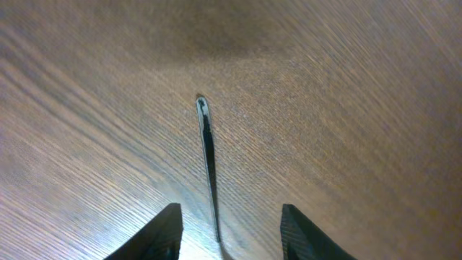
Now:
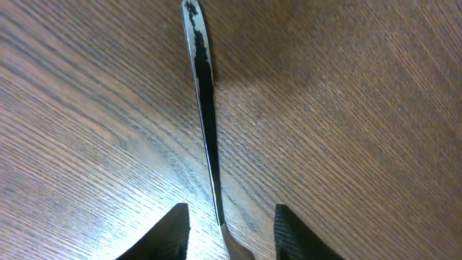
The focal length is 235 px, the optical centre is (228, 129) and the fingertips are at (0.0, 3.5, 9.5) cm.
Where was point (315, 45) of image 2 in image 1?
[275, 119]
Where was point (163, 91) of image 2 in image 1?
[182, 150]
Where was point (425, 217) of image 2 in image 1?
[365, 235]
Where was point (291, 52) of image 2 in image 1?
[260, 124]
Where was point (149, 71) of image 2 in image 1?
[174, 138]
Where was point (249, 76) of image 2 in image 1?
[235, 139]
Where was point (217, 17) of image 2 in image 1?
[216, 106]
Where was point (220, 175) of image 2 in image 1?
[218, 205]
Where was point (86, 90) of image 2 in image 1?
[135, 150]
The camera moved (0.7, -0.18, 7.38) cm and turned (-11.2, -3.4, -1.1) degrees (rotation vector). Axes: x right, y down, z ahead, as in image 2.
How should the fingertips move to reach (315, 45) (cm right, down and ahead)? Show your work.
Match in image 1: (275, 119)
Lens distortion: small
With the camera's turn undone = (275, 119) rotated by (11.2, 3.4, 1.1) degrees = (292, 73)
Shift in y = 73 - 45 = 28 px
Pixels from centre = 73 - 129 = -56 px
Depth = (focal length * move down - pixels from centre * move ahead) / shift = (235 * (-0.18) - (-56) * 7.38) / 28 = (-42.3 - (-413.28)) / 28 = 370.98 / 28 = 13.2 cm
Right of the camera = (x - centre x) * depth / focal length = (315 - 228) * 13.2 / 235 = 4.9 cm
Down from the camera = (y - centre y) * depth / focal length = (45 - 129) * 13.2 / 235 = -4.7 cm
From the fingertips = (right, down, depth) - fingertips = (4.9, -4.7, 13.2) - (0.0, 3.5, 9.5) = (4.9, -8.2, 3.7) cm
Between the fingers? no
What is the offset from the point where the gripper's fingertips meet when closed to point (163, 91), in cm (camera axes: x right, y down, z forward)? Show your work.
Match in image 1: (182, 150)
Lens distortion: small
With the camera's turn undone = (182, 150) rotated by (11.2, 3.4, 1.1) degrees = (196, 103)
Shift in x = 196 - 163 = 33 px
Pixels from centre = 196 - 228 = -32 px
Depth = (focal length * move right - pixels from centre * move ahead) / shift = (235 * 0.7 - (-32) * 7.38) / 33 = (164.5 - (-236.16)) / 33 = 400.66 / 33 = 12.1 cm
Right of the camera = (x - centre x) * depth / focal length = (163 - 228) * 12.1 / 235 = -3.3 cm
Down from the camera = (y - centre y) * depth / focal length = (91 - 129) * 12.1 / 235 = -2.0 cm
From the fingertips = (right, down, depth) - fingertips = (-3.3, -2.0, 12.1) - (0.0, 3.5, 9.5) = (-3.3, -5.5, 2.6) cm
Between the fingers? no
